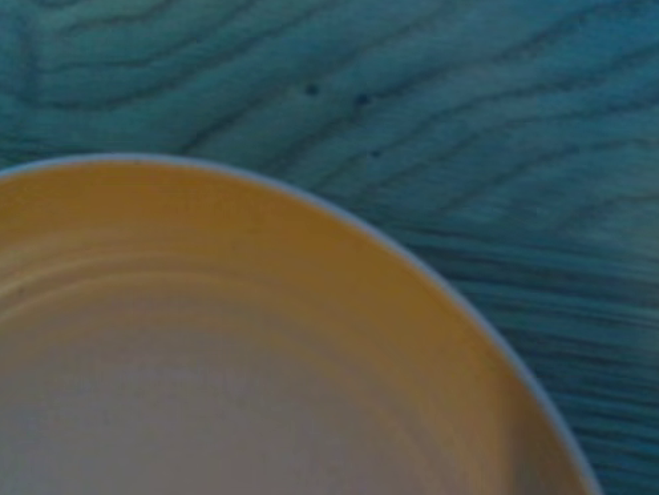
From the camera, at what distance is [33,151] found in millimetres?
172

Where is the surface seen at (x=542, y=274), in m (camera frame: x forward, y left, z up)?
(0.139, -0.038, -0.005)

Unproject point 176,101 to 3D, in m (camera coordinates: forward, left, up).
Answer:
(0.165, 0.031, 0.029)

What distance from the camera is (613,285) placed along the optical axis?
0.445 ft

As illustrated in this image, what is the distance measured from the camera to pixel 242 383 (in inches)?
5.78

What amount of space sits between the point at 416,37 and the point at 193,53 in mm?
46

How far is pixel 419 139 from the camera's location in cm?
14.9

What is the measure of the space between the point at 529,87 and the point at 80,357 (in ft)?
0.323

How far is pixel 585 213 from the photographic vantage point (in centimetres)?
13.9

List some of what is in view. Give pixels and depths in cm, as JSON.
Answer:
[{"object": "peach plate", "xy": [235, 419], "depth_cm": 14.6}]

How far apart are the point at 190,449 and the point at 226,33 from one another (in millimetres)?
81

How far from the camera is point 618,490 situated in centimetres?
13.1

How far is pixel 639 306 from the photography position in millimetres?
134

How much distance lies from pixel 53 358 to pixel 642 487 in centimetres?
11.0

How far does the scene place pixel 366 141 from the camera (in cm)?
15.2
